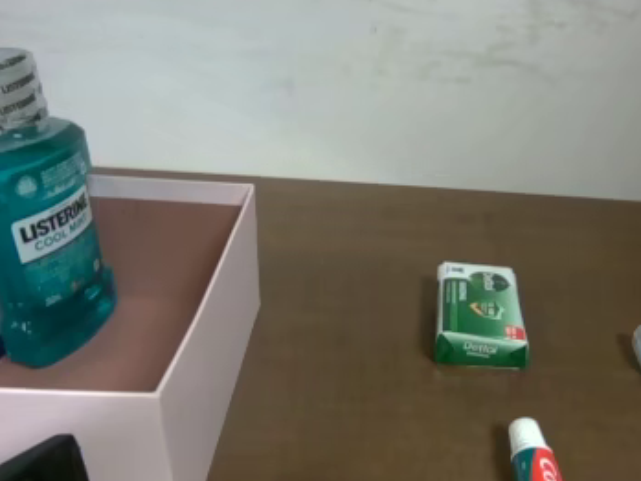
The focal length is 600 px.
axial distance tip to the green carton at pixel (x=482, y=340) ... 23.8 cm
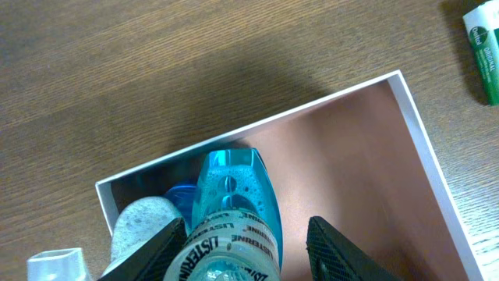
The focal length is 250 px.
axial distance tip to the toothpaste at pixel (x=480, y=19) ... 17.0 cm
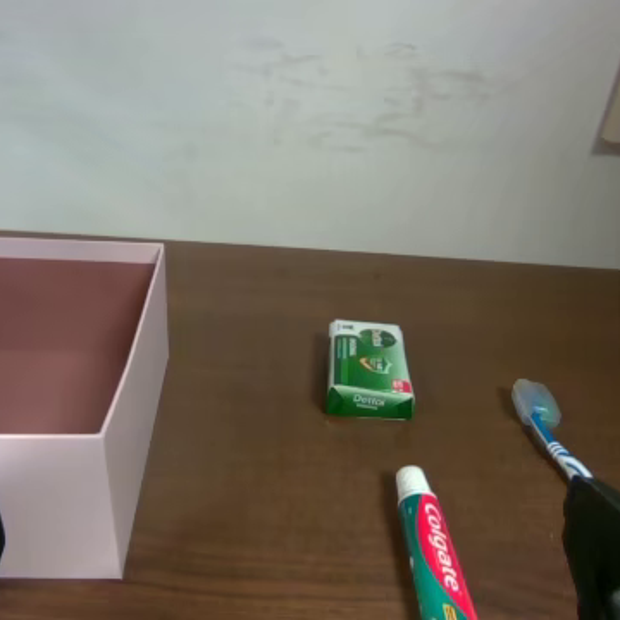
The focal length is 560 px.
axial distance tip to the toothpaste tube at pixel (x=424, y=543) ... 12.7 cm
